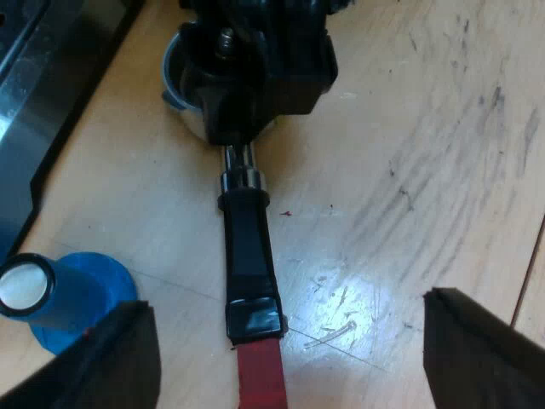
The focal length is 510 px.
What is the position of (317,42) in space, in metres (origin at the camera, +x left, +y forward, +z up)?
(-0.012, 0.166, 0.056)

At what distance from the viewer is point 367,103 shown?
0.286 meters

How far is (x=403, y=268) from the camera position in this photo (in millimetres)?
261

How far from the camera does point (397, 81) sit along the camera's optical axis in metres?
0.289

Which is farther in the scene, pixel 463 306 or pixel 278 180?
pixel 278 180

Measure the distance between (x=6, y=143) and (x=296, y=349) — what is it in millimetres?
162

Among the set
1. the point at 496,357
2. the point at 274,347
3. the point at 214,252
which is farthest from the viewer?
the point at 214,252

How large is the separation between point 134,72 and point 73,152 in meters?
0.056

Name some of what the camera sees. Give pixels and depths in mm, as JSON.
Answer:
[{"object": "metal holder", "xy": [249, 247], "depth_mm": 243}, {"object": "blue tamper", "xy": [72, 298], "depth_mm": 207}]

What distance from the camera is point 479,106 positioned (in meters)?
0.285

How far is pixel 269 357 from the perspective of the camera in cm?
24.2

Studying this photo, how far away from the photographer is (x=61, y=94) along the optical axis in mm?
250

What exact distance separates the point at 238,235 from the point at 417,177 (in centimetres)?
10.2

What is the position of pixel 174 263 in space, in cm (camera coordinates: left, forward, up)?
(5.3, 26.2, -2.4)

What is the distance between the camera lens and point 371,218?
0.879 feet

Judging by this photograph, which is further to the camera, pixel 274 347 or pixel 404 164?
pixel 404 164

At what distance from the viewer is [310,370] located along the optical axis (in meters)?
0.248
